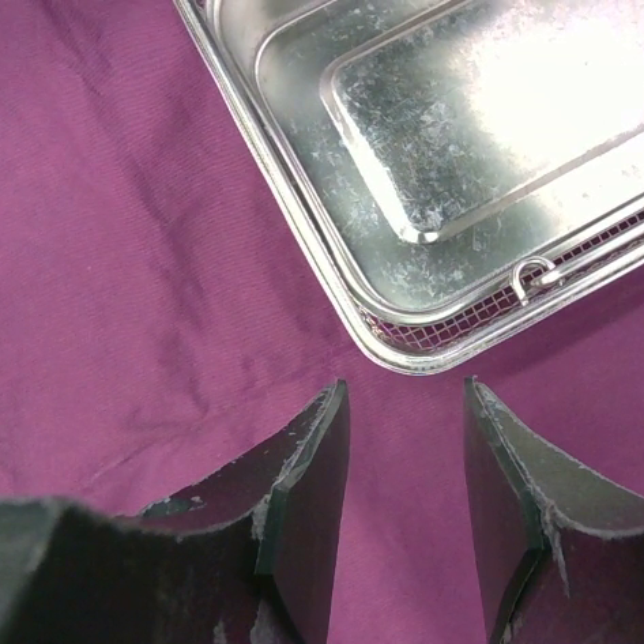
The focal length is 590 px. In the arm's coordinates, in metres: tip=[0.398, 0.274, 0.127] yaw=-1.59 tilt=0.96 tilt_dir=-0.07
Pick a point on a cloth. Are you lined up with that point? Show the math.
Cloth: pixel (90, 334)
Spot straight below the gripper: (389, 385)
Error right in the image ≈ -0.132 m
Error up in the image ≈ 0.022 m
Image right, in the arm's axes = (cos(yaw), sin(yaw)) = (cos(-1.59), sin(-1.59)) = (-0.019, -1.000)
Image up, in the arm's axes = (-sin(yaw), cos(yaw)) = (1.000, -0.019)
Move = error right * image right + error up * image up = -0.132 * (-0.019, -1.000) + 0.022 * (1.000, -0.019) = (0.025, 0.132) m
New position = tip + move = (0.398, 0.274) + (0.025, 0.132) = (0.423, 0.406) m
Distance to move = sqrt(0.025^2 + 0.132^2) = 0.134 m
Lined up (within 0.02 m)? 0.134 >= 0.02, so no
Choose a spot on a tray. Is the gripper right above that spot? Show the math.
Tray: pixel (504, 142)
Spot straight below the gripper: (389, 385)
Error right in the image ≈ 0.051 m
Error up in the image ≈ 0.109 m
Image right, in the arm's axes = (cos(yaw), sin(yaw)) = (cos(-1.59), sin(-1.59)) = (-0.019, -1.000)
Image up, in the arm's axes = (-sin(yaw), cos(yaw)) = (1.000, -0.019)
Move = error right * image right + error up * image up = 0.051 * (-0.019, -1.000) + 0.109 * (1.000, -0.019) = (0.108, -0.053) m
New position = tip + move = (0.398, 0.274) + (0.108, -0.053) = (0.506, 0.221) m
Distance to move = sqrt(0.108^2 + (-0.053)^2) = 0.120 m
Lined up (within 0.02 m)? 0.120 >= 0.02, so no
